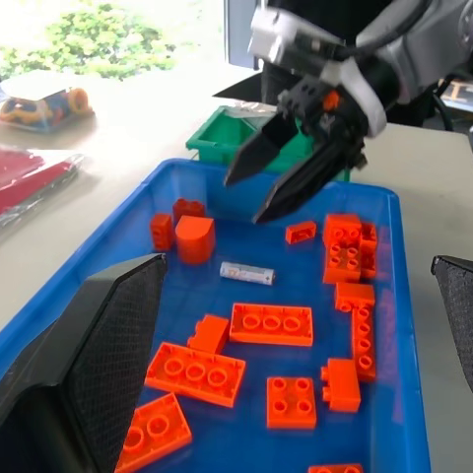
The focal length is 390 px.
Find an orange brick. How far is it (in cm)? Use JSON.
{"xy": [290, 394], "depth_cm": 24.4}
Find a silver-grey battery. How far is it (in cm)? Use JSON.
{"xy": [246, 273], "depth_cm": 33.2}
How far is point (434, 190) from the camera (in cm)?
50.1
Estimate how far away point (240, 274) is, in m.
0.333
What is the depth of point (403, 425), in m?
0.183
